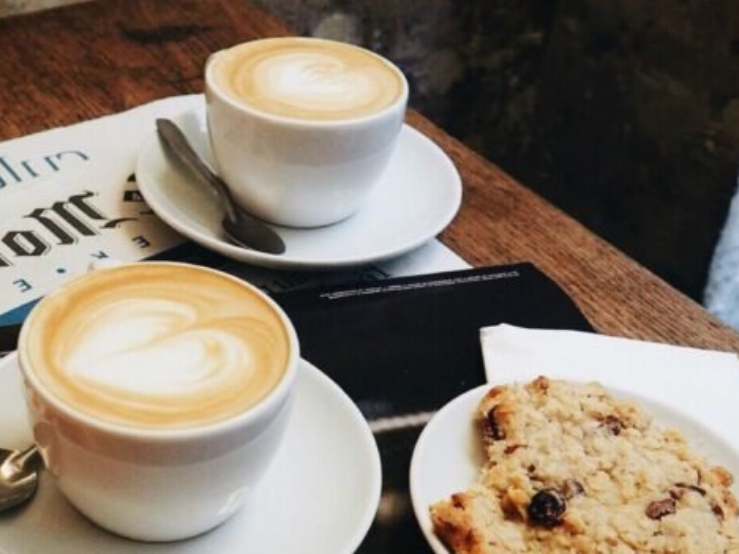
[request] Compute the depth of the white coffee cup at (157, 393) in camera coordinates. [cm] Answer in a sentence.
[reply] It's roughly 54.9 centimetres from the lens.
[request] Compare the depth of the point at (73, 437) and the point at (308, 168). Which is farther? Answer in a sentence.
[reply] That would be the point at (308, 168).
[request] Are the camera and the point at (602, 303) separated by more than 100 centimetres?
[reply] no
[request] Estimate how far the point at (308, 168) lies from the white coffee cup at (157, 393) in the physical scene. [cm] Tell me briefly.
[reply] Close to 18.1 centimetres.
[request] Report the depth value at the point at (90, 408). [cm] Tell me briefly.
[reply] 54.2 centimetres, roughly.
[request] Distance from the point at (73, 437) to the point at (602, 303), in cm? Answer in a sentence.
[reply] They're about 27.2 centimetres apart.
